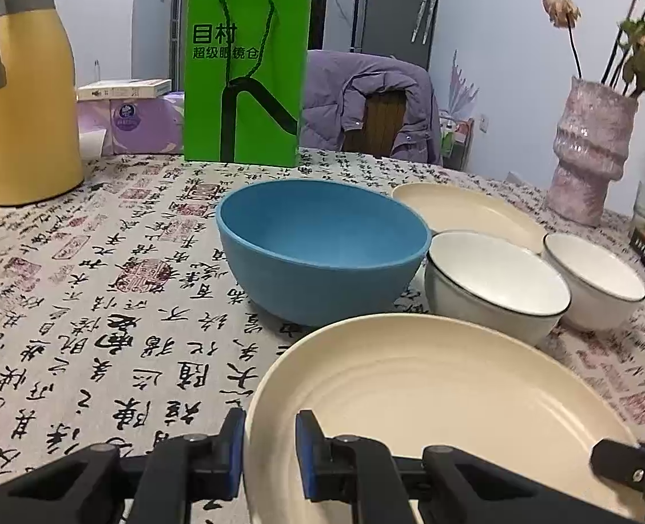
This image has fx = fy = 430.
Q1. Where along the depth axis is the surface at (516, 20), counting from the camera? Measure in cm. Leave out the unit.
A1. 150.1

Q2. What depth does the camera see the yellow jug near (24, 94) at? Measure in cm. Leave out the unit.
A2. 37.8

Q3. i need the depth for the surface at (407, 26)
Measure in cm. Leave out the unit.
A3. 271.4

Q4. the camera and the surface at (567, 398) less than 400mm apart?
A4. yes

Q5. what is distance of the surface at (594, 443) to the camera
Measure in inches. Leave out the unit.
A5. 6.9

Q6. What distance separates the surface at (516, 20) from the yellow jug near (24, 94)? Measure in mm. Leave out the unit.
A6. 1849

